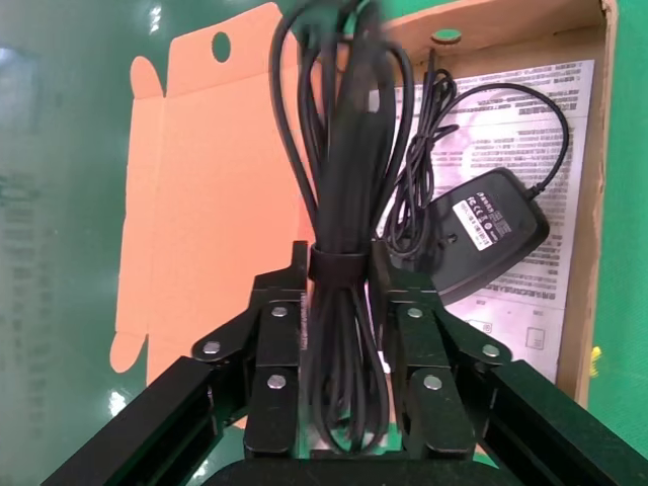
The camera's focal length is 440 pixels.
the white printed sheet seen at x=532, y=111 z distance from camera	24.8 cm
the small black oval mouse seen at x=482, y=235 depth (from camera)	25.2 cm
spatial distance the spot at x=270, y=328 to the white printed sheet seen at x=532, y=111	21.0 cm
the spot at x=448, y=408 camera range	8.7 cm
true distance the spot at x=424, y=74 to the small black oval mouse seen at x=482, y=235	11.2 cm
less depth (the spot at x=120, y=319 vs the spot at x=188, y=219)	The spot at x=188, y=219
